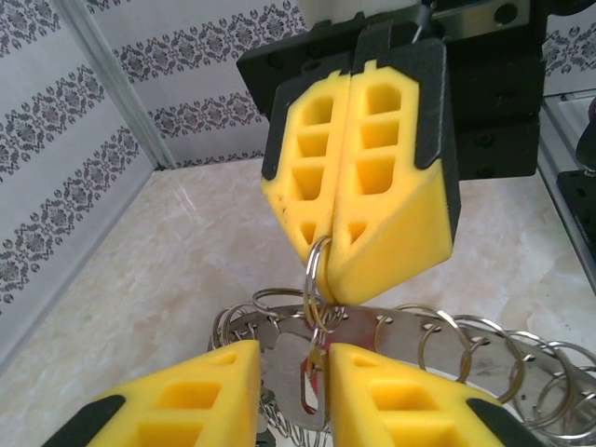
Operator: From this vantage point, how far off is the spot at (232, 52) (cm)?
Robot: I'd estimate 66.8 cm.
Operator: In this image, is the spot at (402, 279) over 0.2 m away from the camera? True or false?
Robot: false
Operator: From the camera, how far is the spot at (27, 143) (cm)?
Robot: 58.7 cm from the camera.
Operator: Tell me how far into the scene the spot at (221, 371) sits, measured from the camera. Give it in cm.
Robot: 7.4 cm.
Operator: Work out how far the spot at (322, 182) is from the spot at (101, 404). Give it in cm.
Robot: It comes to 6.9 cm.
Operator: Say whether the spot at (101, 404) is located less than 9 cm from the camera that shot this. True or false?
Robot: true
